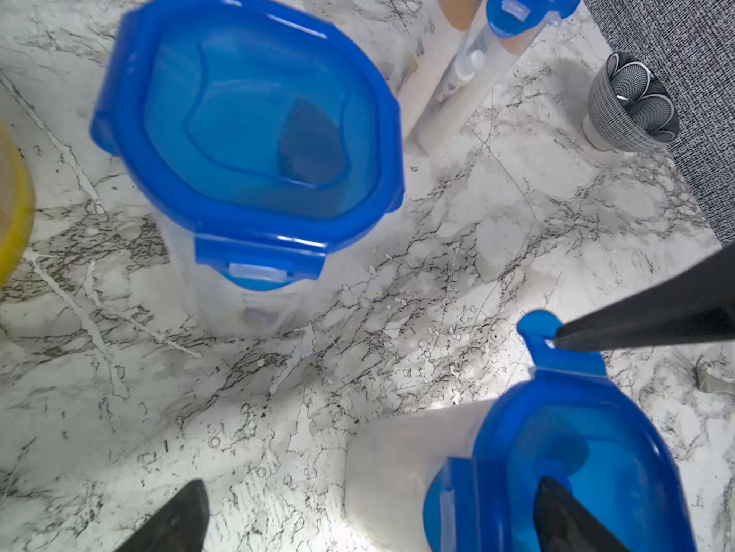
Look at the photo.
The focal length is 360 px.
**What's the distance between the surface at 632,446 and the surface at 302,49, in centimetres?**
Roughly 15 centimetres in a straight line.

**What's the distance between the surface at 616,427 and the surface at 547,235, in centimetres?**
Roughly 27 centimetres in a straight line.

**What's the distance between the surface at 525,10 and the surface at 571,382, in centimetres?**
Roughly 20 centimetres in a straight line.

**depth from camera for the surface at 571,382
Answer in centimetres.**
It's roughly 10 centimetres from the lens.

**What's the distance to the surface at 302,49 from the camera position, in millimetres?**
Looks like 112 millimetres.

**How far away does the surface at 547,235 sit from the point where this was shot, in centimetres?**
Estimated at 35 centimetres.

